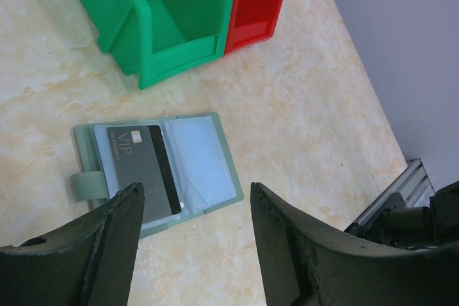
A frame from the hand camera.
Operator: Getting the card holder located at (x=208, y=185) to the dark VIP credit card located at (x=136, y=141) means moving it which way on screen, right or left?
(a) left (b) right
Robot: a
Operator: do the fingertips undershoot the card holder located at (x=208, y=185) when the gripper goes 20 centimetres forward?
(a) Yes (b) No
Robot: b
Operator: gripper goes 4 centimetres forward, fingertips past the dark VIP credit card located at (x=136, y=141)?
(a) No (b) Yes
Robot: a
